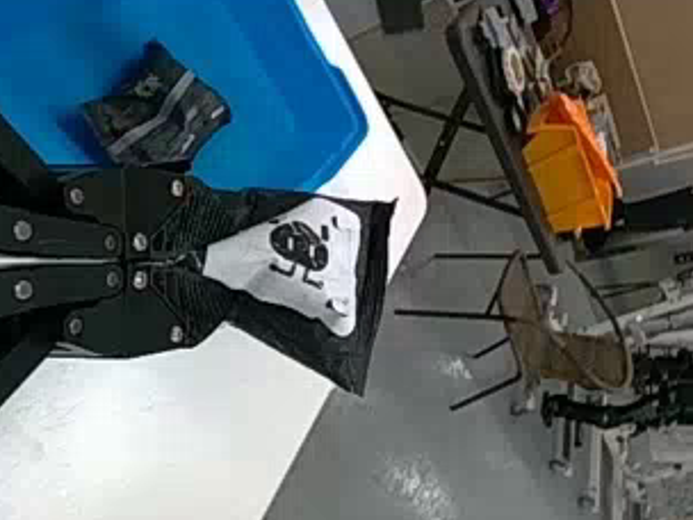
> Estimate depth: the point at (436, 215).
Seen from the camera, the point at (436, 215) lies at a depth of 251.8 cm.
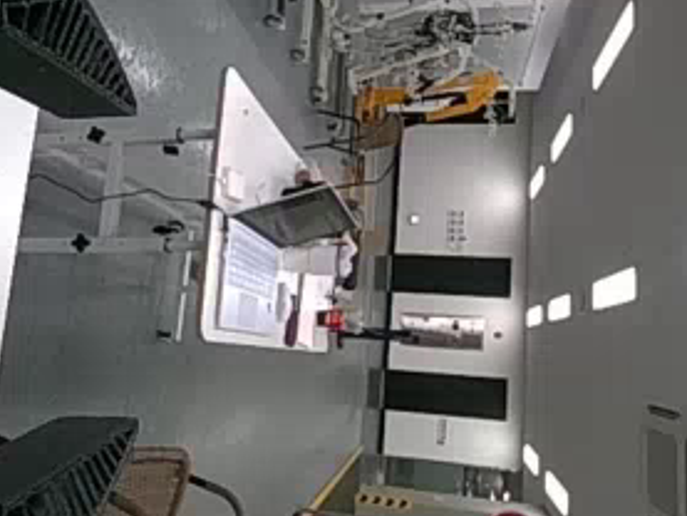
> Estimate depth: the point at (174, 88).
Seen from the camera, the point at (174, 88) lies at a depth of 232.7 cm.
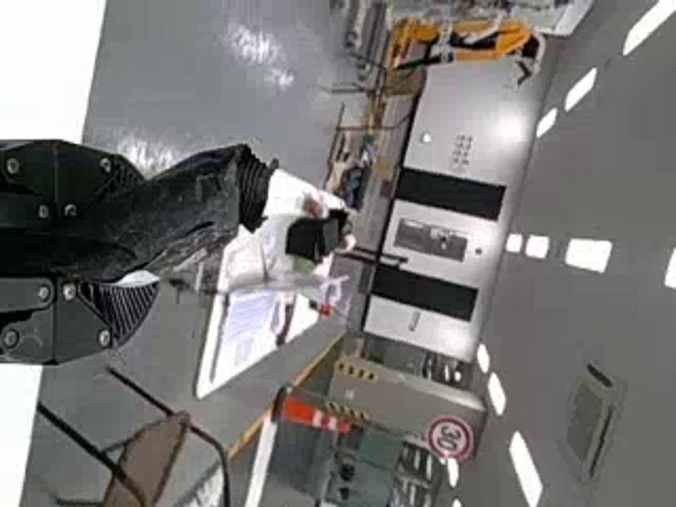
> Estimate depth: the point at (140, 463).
Seen from the camera, the point at (140, 463) lies at a depth of 142.2 cm.
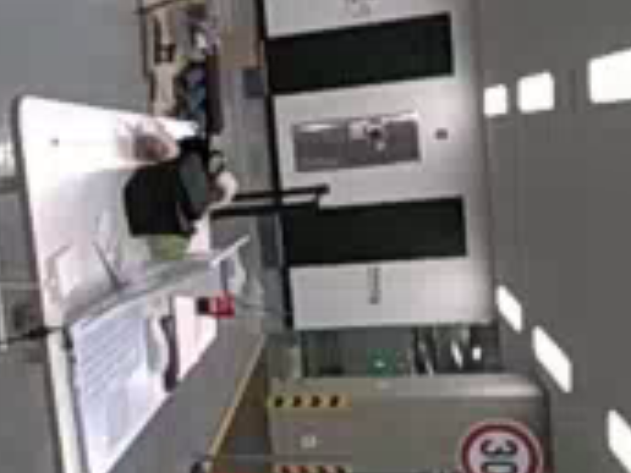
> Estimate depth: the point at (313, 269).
Seen from the camera, the point at (313, 269) lies at a depth of 1015.8 cm.
